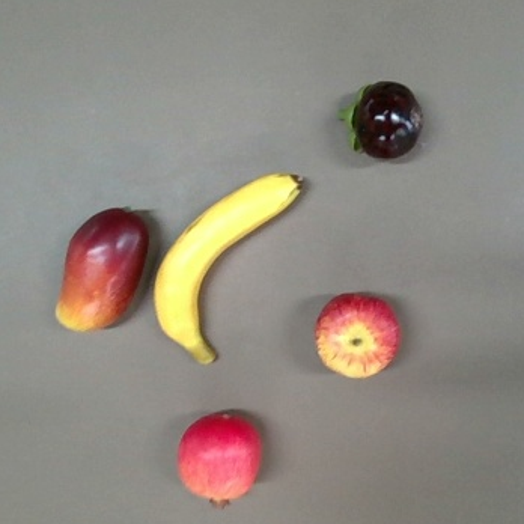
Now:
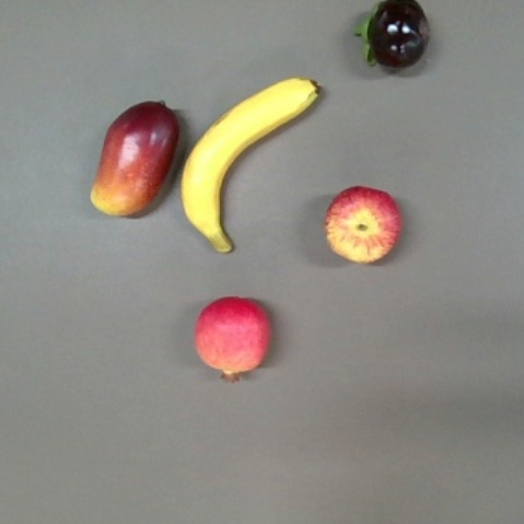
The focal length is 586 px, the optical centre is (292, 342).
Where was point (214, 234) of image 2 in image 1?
[194, 345]
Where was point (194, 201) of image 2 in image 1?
[170, 312]
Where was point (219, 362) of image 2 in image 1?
[205, 492]
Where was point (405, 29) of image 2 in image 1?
[394, 117]
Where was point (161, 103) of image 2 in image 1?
[127, 209]
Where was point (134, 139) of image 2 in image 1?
[99, 252]
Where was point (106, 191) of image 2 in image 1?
[71, 310]
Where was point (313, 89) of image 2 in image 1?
[295, 185]
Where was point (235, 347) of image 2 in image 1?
[221, 477]
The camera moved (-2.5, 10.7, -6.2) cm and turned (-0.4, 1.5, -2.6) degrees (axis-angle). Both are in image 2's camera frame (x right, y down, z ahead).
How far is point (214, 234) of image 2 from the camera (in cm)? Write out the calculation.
In image 1: (194, 345)
Lens distortion: small
Without the rotation = (194, 345) rotated by (0.4, -1.5, 2.6) degrees = (178, 336)
Shift in y = 336 - 234 = 102 px
Pixels from centre = 336 - 342 = -6 px
Depth = (focal length · move down - pixels from centre · move ahead) / shift = (586 · 10.7 - (-6) · (-6.2)) / 102 = (6270.2 - 37.2) / 102 = 6233 / 102 = 61.1 cm
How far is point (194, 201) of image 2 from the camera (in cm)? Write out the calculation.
In image 1: (170, 312)
Lens distortion: small
Without the rotation = (170, 312) rotated by (0.4, -1.5, 2.6) degrees = (155, 302)
Shift in y = 302 - 201 = 101 px
Pixels from centre = 302 - 342 = -40 px
Depth = (focal length · move down - pixels from centre · move ahead) / shift = (586 · 10.7 - (-40) · (-6.2)) / 101 = (6270.2 - 248) / 101 = 6022.2 / 101 = 59.6 cm
